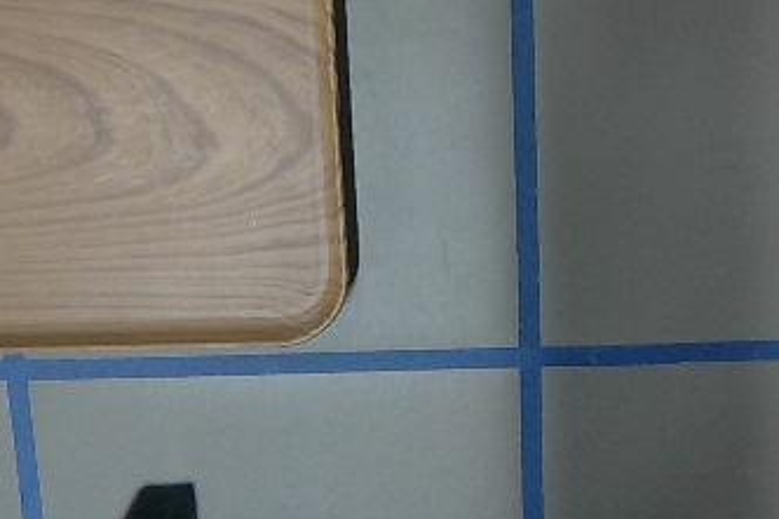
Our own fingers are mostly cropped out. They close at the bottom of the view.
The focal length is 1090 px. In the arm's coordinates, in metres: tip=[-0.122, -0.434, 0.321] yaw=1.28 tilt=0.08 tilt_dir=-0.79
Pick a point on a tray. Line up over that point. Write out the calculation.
Tray: pixel (12, 99)
Where the gripper would land: (495, 114)
Offset right in the picture ≈ -0.216 m
Offset up in the picture ≈ 0.007 m
Picture right, in the arm's axes = (cos(yaw), sin(yaw)) = (cos(1.28), sin(1.28)) = (0.287, 0.958)
Picture up, in the arm's axes = (-sin(yaw), cos(yaw)) = (-0.958, 0.287)
Move = offset right × picture right + offset up × picture up = -0.216 × (0.287, 0.958) + 0.007 × (-0.958, 0.287) = (-0.069, -0.205) m
Goal = tip + move = (-0.122, -0.434) + (-0.069, -0.205) = (-0.191, -0.639) m
Distance to move = √((-0.069)² + (-0.205)²) = 0.216 m
Already lined up (within 0.02 m)? 0.216 ≥ 0.02, so no
